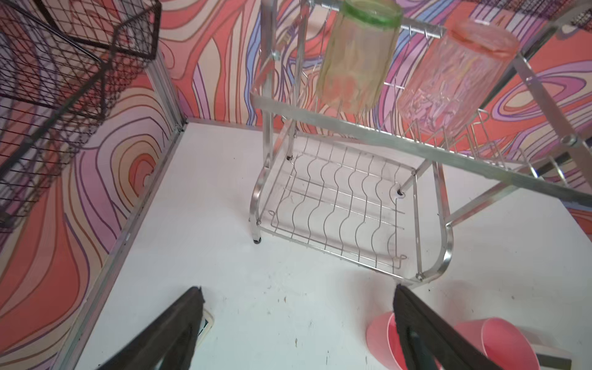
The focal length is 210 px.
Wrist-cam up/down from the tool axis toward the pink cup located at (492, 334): Down
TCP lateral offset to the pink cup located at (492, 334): 316 mm to the right
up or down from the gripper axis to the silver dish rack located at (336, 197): Down
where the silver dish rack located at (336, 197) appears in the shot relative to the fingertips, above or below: Above
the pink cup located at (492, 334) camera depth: 333 mm
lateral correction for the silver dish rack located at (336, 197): 102 mm to the right
